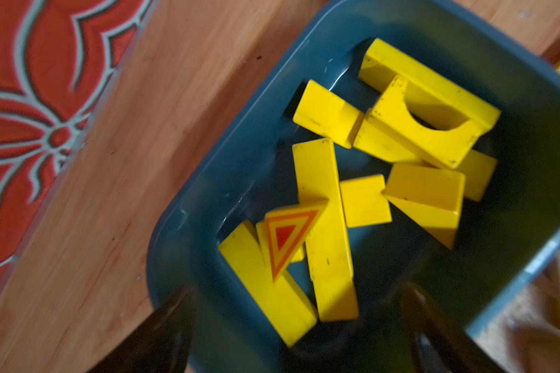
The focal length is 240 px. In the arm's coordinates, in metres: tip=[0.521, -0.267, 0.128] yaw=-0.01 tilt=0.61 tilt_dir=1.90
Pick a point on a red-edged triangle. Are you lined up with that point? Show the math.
Red-edged triangle: at (287, 238)
Going straight down, the gripper lands at: (321, 249)
Error right in the picture ~ -0.016 m
Error up in the picture ~ 0.012 m
Picture right, in the arm's axes = (cos(yaw), sin(yaw)) = (cos(-0.01), sin(-0.01)) = (1.000, -0.010)
Picture up, in the arm's axes = (-sin(yaw), cos(yaw)) = (0.010, 1.000)
Move = error right * picture right + error up * picture up = -0.016 * (1.000, -0.010) + 0.012 * (0.010, 1.000) = (-0.016, 0.012) m
Target = tip + move = (0.521, -0.267) + (-0.016, 0.012) = (0.505, -0.255) m
Length of the move = sqrt((-0.016)**2 + 0.012**2) = 0.02000 m
Lined up (within 0.02 m)? 0.02000 >= 0.02, so no
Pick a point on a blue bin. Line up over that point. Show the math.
Blue bin: at (247, 107)
Going straight down, the gripper lands at: (321, 249)
Error right in the picture ~ -0.040 m
Error up in the picture ~ 0.086 m
Picture right, in the arm's axes = (cos(yaw), sin(yaw)) = (cos(-0.01), sin(-0.01)) = (1.000, -0.010)
Picture up, in the arm's axes = (-sin(yaw), cos(yaw)) = (0.010, 1.000)
Move = error right * picture right + error up * picture up = -0.040 * (1.000, -0.010) + 0.086 * (0.010, 1.000) = (-0.039, 0.086) m
Target = tip + move = (0.521, -0.267) + (-0.039, 0.086) = (0.482, -0.181) m
Length of the move = sqrt((-0.039)**2 + 0.086**2) = 0.094 m
Lined up before moving (within 0.02 m)? 0.094 >= 0.02, so no
